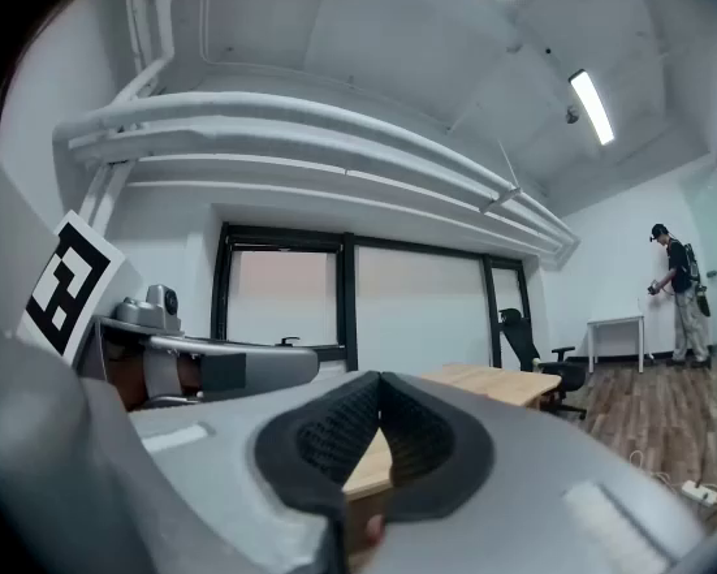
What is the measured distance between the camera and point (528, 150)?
1853 millimetres

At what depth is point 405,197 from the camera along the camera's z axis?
1.41m

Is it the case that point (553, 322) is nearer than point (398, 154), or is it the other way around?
point (398, 154)

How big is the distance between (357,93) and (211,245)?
1.85m

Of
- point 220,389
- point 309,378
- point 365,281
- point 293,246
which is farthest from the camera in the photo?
point 365,281

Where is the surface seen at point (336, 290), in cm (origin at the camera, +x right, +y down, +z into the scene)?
(-16.9, 3.1, 150.2)

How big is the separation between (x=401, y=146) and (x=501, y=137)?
223.7 centimetres

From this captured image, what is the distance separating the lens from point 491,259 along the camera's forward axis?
2.10 m

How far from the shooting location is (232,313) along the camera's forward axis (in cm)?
125.9

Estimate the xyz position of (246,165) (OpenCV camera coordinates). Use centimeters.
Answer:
(-70.4, -72.4, 101.6)

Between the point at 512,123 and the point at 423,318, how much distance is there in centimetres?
268.3

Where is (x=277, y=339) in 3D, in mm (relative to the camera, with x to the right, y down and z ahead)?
(-565, 364, 1330)

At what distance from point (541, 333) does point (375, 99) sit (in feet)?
11.59

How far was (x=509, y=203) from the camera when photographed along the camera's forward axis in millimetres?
1446

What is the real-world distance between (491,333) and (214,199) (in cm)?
282.7

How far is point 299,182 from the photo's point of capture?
1.20m

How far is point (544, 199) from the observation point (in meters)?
2.44

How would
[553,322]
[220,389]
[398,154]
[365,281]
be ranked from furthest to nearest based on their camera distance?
[553,322]
[365,281]
[398,154]
[220,389]

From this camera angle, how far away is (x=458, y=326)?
186.2 centimetres

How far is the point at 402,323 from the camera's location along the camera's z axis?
164.8cm

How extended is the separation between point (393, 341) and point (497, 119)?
2.85 meters

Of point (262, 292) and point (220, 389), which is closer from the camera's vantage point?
point (220, 389)
